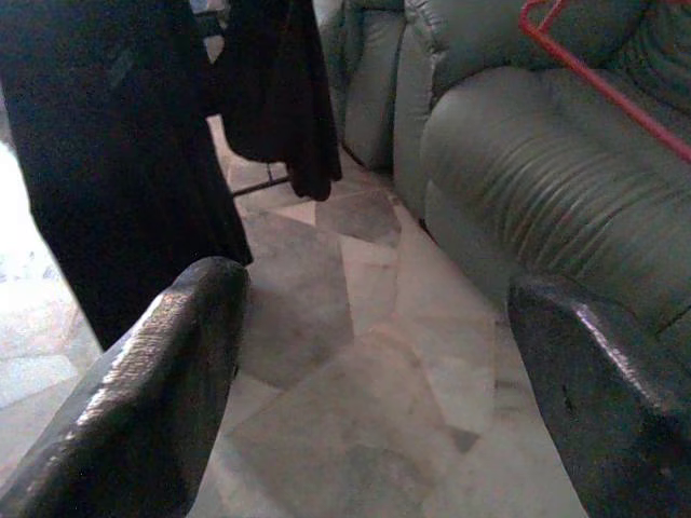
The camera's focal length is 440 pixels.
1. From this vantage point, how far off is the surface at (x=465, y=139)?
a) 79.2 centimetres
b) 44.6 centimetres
a
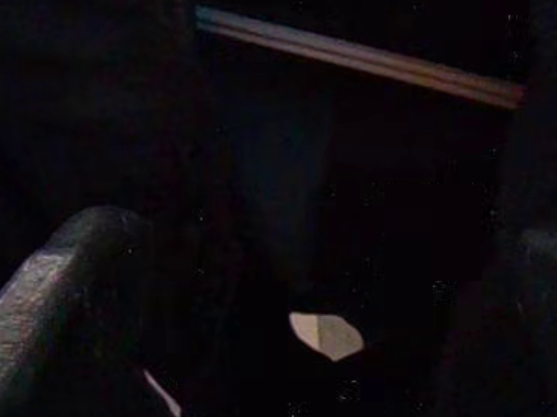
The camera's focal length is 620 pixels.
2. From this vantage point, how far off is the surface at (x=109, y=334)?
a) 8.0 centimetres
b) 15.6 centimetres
a
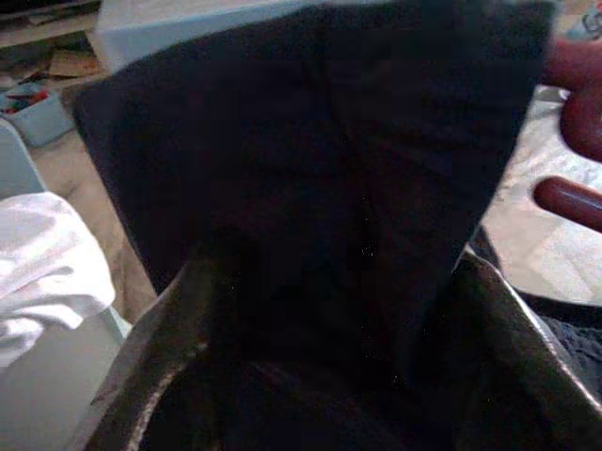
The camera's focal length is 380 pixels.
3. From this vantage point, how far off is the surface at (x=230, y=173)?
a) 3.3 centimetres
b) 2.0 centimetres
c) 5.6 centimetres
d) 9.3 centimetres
d
